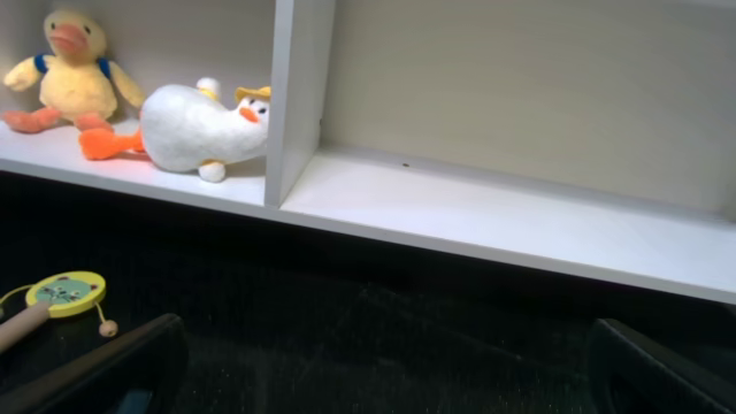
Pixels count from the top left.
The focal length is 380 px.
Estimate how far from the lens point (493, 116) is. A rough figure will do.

0.47 metres.

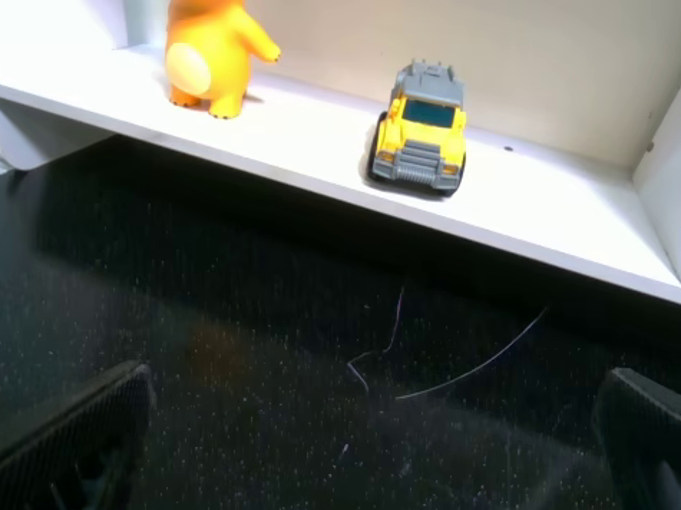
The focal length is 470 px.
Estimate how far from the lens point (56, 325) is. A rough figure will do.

0.29 metres.

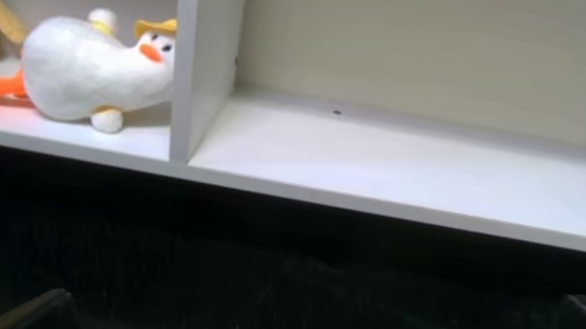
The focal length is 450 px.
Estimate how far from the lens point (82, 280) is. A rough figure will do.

0.32 metres.

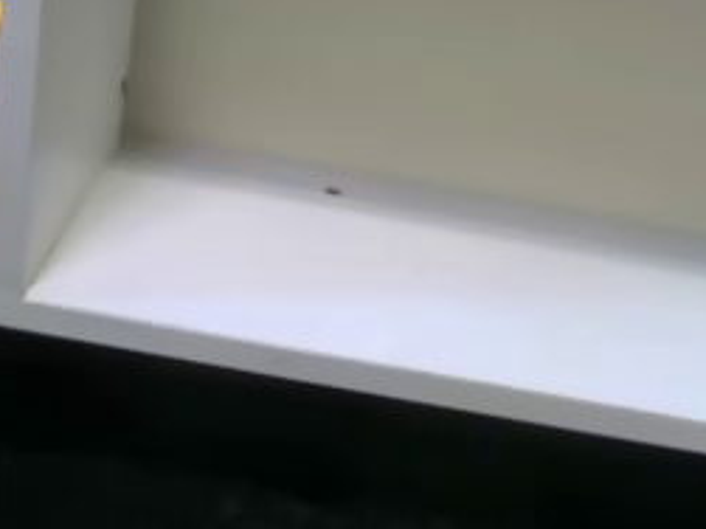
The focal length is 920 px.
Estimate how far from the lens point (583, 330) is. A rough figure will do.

0.38 metres.

